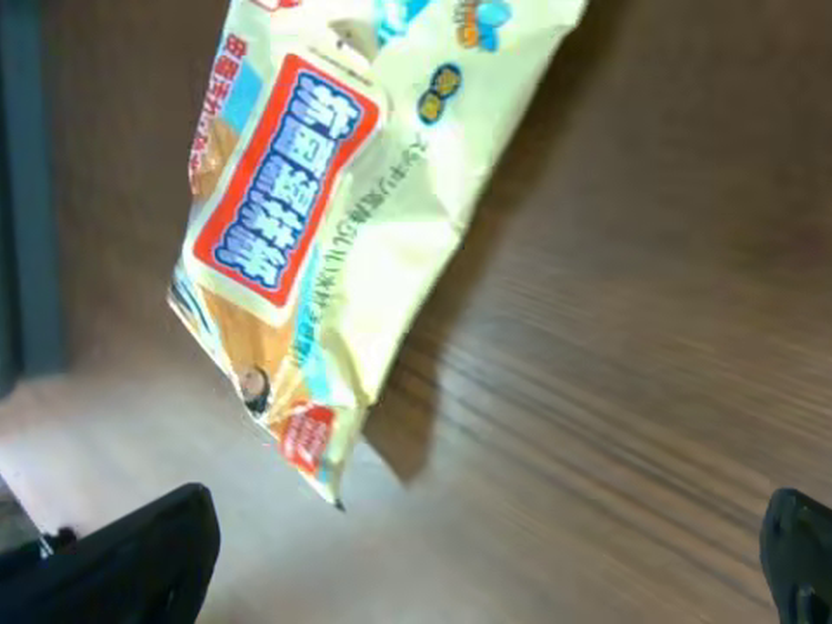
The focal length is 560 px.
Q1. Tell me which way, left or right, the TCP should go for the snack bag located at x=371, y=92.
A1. left

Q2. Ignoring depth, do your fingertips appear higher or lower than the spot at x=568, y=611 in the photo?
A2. higher

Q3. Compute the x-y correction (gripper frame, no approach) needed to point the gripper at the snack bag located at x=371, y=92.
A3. 0.040 meters to the left and 0.059 meters up

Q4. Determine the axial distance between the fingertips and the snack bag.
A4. around 0.132 meters

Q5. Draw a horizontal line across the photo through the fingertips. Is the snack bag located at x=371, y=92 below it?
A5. no

